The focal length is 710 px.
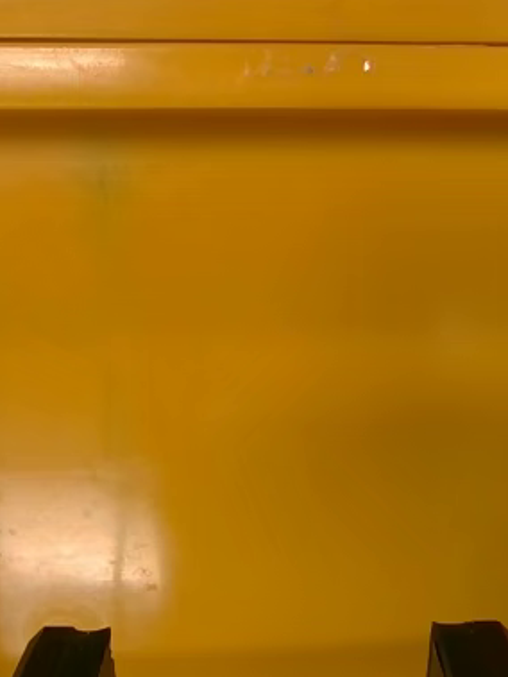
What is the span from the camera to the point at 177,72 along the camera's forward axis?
0.17 metres

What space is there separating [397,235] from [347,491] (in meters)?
0.11

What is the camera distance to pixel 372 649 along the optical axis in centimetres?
31.4

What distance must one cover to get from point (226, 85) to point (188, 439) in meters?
0.15

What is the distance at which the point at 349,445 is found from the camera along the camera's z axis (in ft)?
0.91

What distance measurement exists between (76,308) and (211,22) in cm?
12.2

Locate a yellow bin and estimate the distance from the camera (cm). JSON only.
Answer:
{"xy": [299, 355], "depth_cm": 26.3}

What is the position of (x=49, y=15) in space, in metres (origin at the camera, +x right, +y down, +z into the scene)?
(-0.048, -0.076, 0.163)

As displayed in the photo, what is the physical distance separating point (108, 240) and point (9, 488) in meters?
0.11

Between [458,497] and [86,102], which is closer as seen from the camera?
[86,102]

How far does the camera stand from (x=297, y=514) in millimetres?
288

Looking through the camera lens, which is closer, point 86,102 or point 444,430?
point 86,102

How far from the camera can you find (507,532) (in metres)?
0.30

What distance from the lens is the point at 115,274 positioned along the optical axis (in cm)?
25.0

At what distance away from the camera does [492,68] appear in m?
0.17

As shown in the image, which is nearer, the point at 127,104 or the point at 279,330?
the point at 127,104

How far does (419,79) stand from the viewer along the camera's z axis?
17.1 centimetres

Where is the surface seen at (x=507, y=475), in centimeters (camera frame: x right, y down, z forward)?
(10.4, 5.6, 28.6)
